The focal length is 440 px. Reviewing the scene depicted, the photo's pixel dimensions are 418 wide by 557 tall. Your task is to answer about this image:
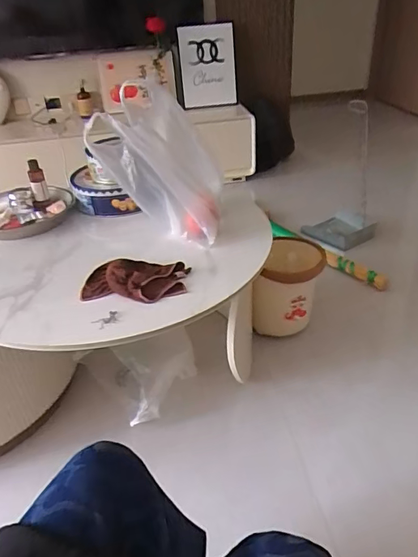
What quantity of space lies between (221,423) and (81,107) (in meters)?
1.85

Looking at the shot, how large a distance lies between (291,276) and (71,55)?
1.56 metres

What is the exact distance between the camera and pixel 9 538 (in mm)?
392

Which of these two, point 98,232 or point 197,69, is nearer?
point 98,232

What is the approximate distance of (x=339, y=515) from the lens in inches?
39.10

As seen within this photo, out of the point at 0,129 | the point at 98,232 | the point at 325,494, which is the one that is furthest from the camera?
the point at 0,129

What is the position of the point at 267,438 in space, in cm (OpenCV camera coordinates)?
(14.4, 39.7, 109.6)

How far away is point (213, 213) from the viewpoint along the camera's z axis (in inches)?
41.87

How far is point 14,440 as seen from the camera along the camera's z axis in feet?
3.48

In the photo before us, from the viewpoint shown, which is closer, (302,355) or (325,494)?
(325,494)

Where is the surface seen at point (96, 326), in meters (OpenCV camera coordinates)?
(-0.205, 0.088, 0.808)

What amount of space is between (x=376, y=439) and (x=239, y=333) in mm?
455

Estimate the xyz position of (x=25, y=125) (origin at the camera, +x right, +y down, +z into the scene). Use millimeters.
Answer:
(-912, -760, 2201)

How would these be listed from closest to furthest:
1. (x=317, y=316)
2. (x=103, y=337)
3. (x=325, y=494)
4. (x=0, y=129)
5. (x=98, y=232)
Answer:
(x=103, y=337) < (x=325, y=494) < (x=98, y=232) < (x=317, y=316) < (x=0, y=129)

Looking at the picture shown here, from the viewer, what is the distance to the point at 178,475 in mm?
1018

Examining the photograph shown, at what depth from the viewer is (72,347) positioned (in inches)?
30.65

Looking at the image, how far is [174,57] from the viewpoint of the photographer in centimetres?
223.8

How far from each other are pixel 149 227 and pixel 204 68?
5.473ft

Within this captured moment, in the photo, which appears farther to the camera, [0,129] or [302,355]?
[0,129]

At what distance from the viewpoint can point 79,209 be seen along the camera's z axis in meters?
1.22

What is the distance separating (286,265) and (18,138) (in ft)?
5.15

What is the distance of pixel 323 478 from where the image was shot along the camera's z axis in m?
1.04

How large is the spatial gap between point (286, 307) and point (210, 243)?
0.40 meters
